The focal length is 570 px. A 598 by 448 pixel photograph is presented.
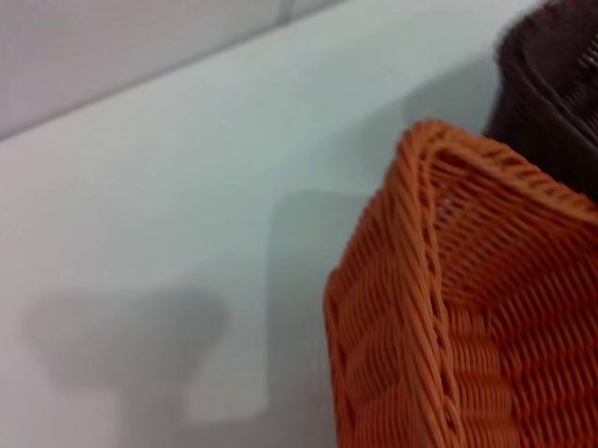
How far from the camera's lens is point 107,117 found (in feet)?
1.445

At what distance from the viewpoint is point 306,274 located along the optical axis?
40.3 cm

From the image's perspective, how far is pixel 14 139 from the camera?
422 millimetres

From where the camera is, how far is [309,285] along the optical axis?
0.400 m

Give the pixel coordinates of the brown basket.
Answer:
(551, 84)

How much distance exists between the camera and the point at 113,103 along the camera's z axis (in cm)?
44.7

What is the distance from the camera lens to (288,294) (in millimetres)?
394

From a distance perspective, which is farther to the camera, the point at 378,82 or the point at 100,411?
the point at 378,82

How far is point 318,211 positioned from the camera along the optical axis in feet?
1.404

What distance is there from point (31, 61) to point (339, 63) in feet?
0.803

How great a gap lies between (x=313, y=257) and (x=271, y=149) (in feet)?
0.313

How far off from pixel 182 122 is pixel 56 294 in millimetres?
161

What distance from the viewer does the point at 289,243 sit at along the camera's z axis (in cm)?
41.2

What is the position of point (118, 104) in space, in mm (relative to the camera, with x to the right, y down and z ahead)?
(-136, -96, 447)

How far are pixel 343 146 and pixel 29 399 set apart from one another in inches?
11.24

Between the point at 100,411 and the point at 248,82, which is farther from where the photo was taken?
the point at 248,82

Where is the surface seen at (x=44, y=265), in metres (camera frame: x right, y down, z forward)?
(-0.165, 0.026, 0.381)

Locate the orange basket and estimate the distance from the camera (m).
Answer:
(485, 308), 0.403 m
